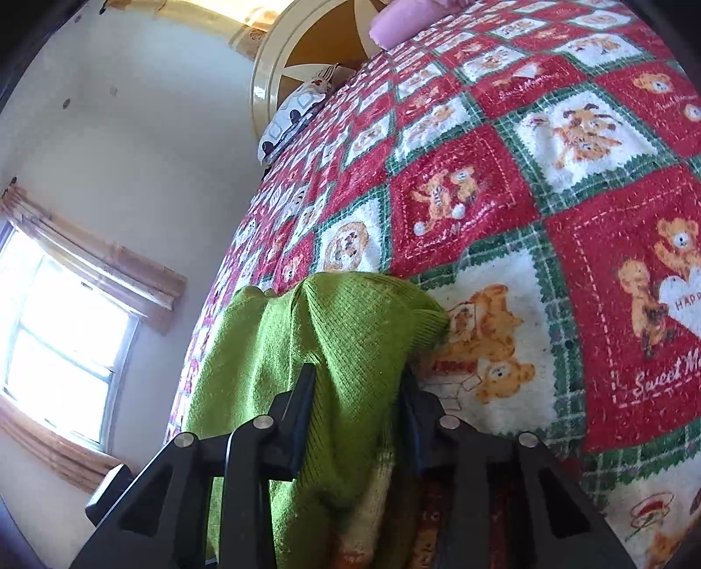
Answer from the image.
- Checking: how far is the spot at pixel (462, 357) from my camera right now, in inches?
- 3.9 in
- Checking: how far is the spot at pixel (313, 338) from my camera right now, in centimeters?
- 12.0 cm
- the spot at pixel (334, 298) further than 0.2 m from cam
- no
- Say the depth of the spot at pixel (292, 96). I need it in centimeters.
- 96.3 cm
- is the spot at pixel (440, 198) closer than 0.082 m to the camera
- no
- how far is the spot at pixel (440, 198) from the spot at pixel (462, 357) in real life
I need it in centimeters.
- 9.5 cm
